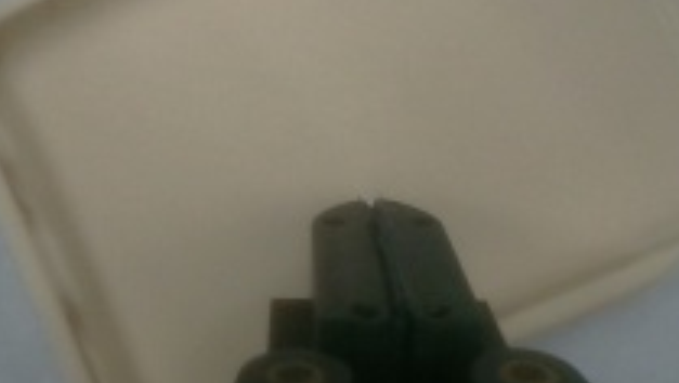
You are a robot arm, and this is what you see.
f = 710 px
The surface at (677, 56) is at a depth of one hundred nineteen millimetres.
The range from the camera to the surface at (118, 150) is one hundred twenty-two millimetres.
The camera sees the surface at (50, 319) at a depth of one hundred twenty-one millimetres.
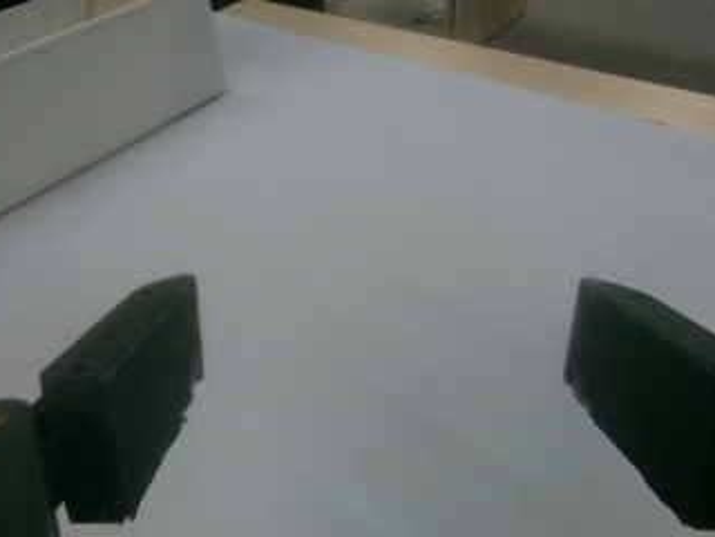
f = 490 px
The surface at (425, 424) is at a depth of two hundred nine millimetres.
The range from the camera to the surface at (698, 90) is one thousand five hundred eighty-seven millimetres.
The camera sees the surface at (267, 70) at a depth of four hundred fifty-two millimetres.
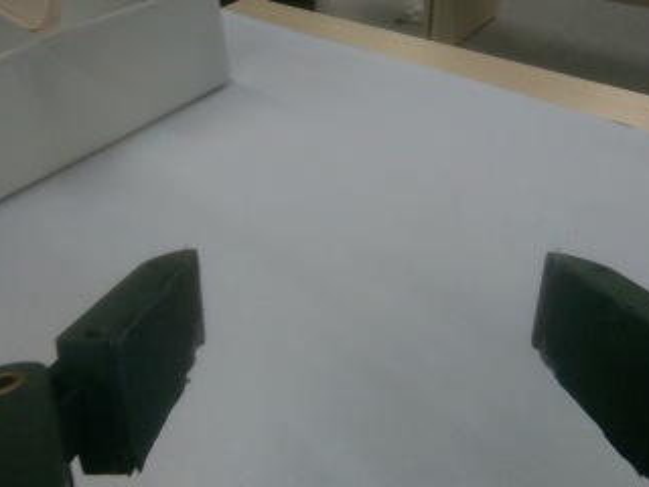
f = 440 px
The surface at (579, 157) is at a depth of three hundred seven millimetres.
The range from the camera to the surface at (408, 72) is four hundred eighteen millimetres.
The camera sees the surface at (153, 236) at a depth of two hundred ninety-seven millimetres.
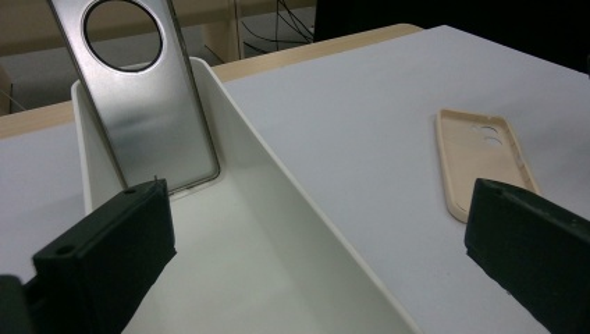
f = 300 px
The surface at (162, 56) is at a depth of two hundred thirty-seven millimetres.
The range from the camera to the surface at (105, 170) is two hundred two millimetres.
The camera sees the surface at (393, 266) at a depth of two hundred twenty-seven millimetres.
